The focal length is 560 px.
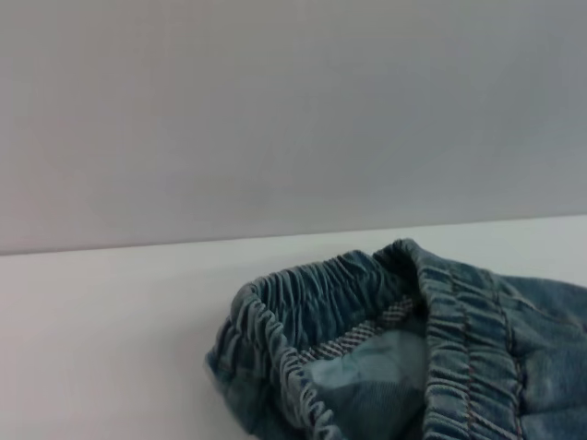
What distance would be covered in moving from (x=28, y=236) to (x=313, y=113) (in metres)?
0.18

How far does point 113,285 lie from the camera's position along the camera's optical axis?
0.33 m

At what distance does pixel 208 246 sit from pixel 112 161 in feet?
0.28

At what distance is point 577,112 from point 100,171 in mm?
295

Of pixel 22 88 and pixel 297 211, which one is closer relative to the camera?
pixel 22 88

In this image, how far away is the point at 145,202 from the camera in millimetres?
332

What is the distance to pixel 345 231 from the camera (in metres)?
0.39

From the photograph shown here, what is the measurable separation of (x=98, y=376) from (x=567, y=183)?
0.34 metres

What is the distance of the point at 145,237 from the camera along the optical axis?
0.35m

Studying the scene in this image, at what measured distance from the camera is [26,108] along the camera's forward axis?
274 mm

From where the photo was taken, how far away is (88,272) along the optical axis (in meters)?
0.33

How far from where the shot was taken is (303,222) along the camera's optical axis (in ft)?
1.23

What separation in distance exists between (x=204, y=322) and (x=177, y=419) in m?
0.06

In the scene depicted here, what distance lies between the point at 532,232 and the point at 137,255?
27.6 centimetres

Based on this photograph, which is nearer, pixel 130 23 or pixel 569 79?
pixel 130 23

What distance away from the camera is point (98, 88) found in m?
0.28

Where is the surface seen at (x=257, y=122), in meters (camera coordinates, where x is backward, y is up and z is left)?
(-0.310, 0.054, 0.020)

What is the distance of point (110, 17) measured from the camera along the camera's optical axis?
25.3cm

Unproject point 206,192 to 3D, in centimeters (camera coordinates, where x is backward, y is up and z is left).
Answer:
(-33.7, 1.7, 5.2)

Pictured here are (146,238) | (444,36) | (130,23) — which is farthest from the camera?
(146,238)

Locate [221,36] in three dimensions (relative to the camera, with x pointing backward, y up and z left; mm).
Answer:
(-271, 88, 35)

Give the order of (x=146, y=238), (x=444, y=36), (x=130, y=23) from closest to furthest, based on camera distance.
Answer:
(x=130, y=23) → (x=444, y=36) → (x=146, y=238)

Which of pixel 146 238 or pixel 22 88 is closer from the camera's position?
pixel 22 88
